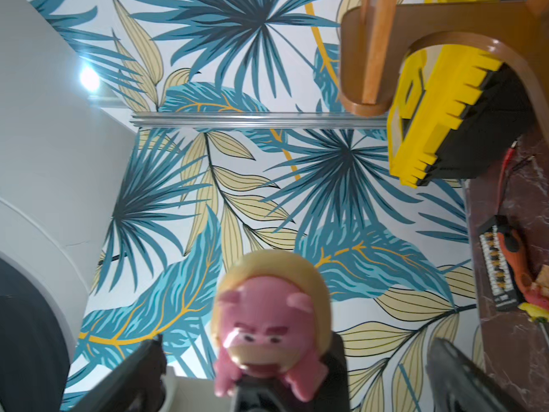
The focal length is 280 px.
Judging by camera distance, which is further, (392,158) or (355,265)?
(355,265)

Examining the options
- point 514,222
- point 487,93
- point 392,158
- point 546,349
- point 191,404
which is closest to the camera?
point 191,404

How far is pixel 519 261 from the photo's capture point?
416mm

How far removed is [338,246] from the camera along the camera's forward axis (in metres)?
0.728

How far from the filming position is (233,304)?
10.6cm

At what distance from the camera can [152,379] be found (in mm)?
94

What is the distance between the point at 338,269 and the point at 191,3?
24.95 inches

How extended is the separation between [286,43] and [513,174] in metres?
0.495

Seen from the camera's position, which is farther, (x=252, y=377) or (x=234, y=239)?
(x=234, y=239)

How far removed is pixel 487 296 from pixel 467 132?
0.313 m

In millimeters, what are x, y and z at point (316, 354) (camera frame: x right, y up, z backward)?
(17, -55, -114)

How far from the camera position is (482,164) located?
1.691 ft

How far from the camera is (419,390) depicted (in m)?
0.617

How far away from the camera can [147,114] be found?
90.8 cm

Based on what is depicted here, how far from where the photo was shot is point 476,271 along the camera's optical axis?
0.570 meters

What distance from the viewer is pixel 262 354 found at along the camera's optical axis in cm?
10.1

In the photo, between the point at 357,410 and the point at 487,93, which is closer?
the point at 487,93

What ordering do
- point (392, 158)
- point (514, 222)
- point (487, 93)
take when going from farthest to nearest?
point (392, 158) > point (514, 222) > point (487, 93)

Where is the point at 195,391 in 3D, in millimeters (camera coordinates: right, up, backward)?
(-49, -108, -186)

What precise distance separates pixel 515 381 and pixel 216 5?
0.814 m

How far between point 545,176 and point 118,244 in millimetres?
953

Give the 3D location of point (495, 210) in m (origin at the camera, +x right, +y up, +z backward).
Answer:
(0.419, -0.008, -0.506)

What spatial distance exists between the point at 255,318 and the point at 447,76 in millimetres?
384
